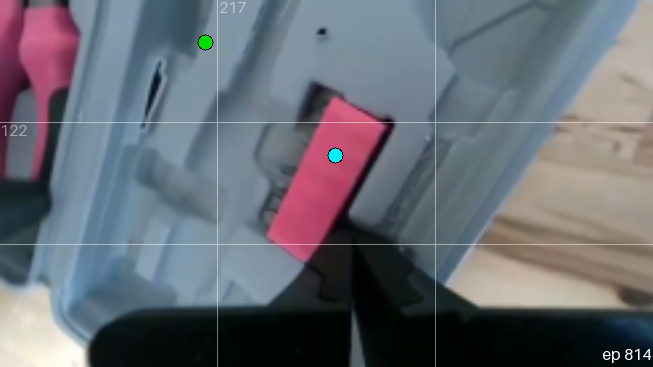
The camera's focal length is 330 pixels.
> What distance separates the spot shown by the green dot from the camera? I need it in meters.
Along the camera's viewing axis, the spot shown by the green dot is 0.103 m out.
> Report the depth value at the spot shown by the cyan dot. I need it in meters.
Along the camera's viewing axis, the spot shown by the cyan dot is 0.092 m out.
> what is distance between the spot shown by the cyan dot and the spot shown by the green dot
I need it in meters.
The actual distance between the spot shown by the cyan dot and the spot shown by the green dot is close to 0.055 m.
